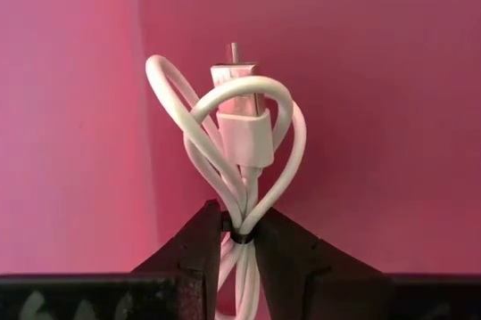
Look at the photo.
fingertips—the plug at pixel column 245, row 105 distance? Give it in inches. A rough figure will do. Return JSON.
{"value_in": 2}
